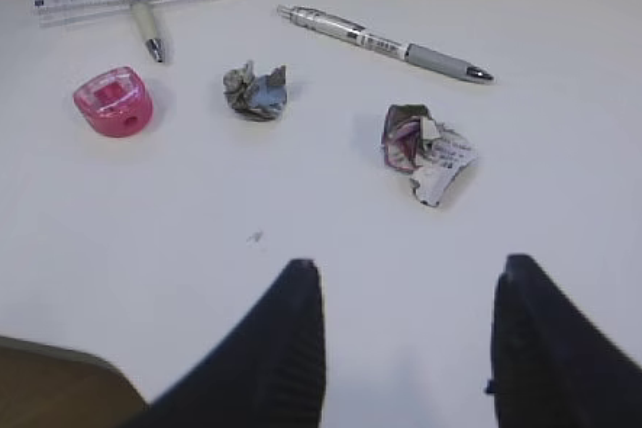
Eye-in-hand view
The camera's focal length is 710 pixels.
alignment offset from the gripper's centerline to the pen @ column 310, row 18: left 2.1 inches, down 2.1 inches
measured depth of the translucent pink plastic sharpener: 16.1 inches
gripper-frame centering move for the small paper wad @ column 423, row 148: right 0.6 inches, down 3.9 inches
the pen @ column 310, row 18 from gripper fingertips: 14.1 inches
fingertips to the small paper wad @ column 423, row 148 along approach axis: 9.8 inches
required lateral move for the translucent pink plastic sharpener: left
